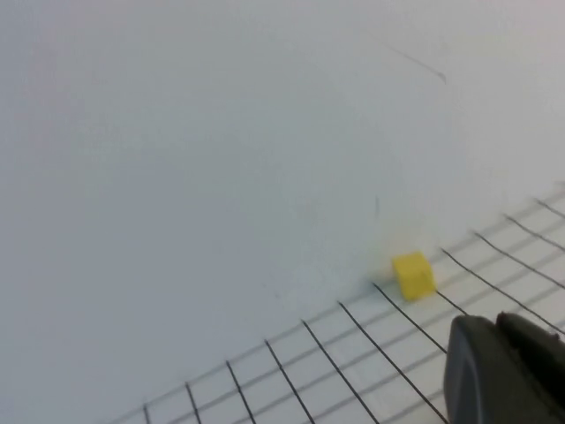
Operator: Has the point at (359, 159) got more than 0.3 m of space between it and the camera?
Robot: Yes
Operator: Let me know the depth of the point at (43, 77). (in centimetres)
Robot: 43.0
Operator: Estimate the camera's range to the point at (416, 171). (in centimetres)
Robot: 62.2
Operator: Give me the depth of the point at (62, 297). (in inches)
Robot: 20.3
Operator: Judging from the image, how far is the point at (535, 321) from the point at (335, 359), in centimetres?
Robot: 20.5
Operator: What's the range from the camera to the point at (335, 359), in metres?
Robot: 0.577
